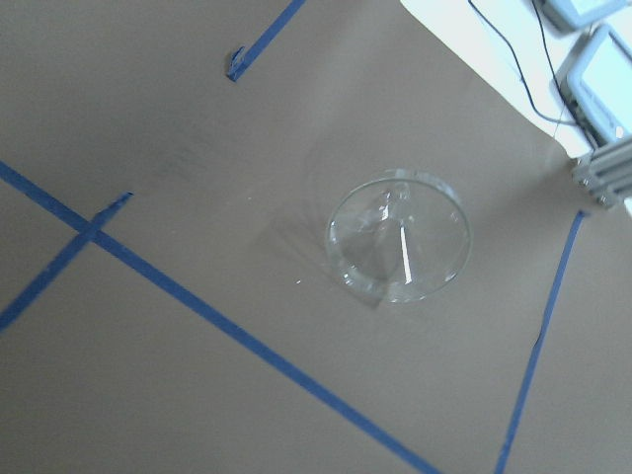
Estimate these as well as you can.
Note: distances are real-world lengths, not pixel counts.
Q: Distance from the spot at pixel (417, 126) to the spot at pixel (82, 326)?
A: ~35.3 cm
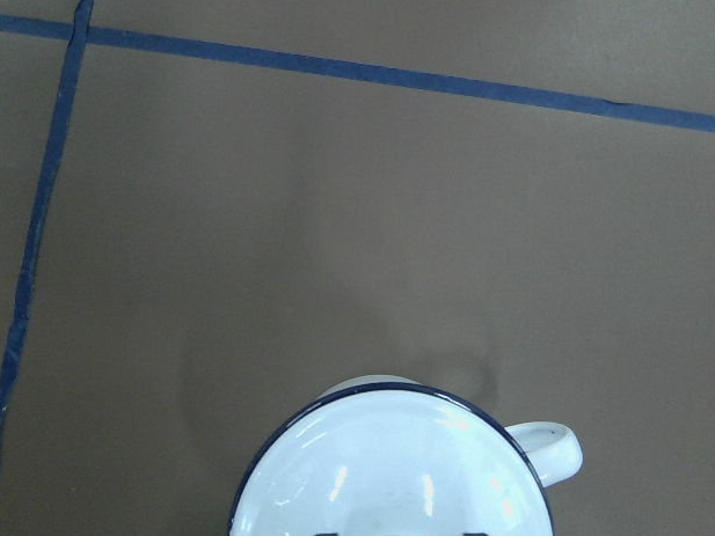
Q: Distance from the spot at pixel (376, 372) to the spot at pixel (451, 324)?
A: ~4.8 cm
